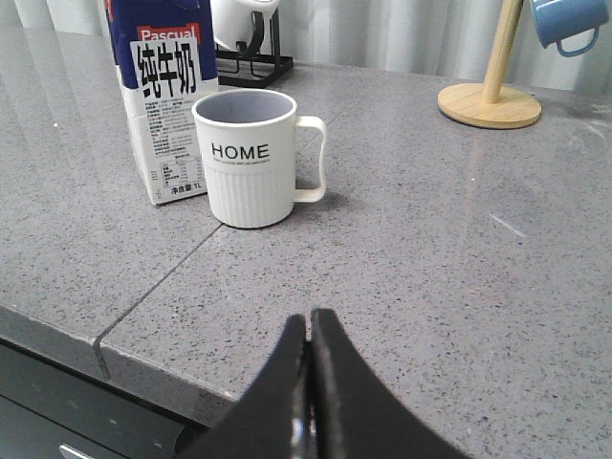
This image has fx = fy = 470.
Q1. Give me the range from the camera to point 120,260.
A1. 36.9 cm.

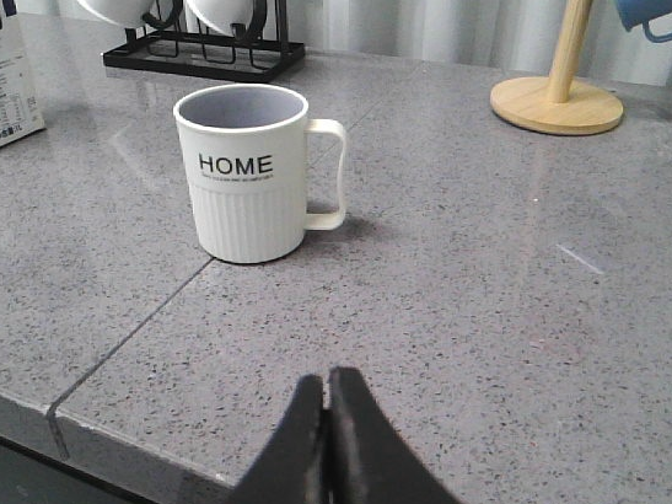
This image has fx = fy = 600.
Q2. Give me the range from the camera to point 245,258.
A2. 39.5 cm.

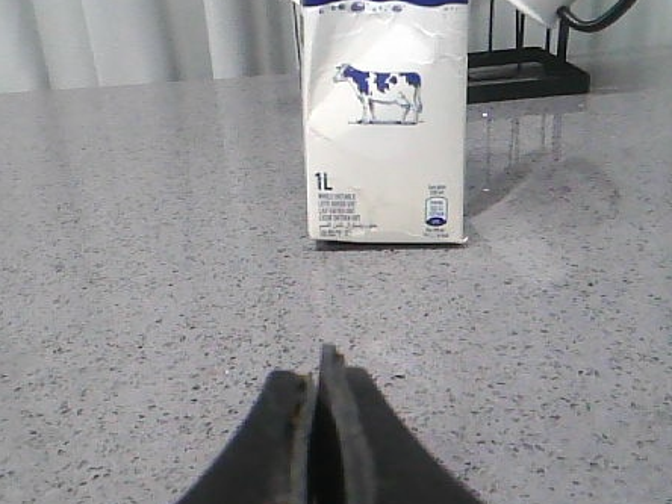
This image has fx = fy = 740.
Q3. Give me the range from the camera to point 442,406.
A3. 24.8 cm.

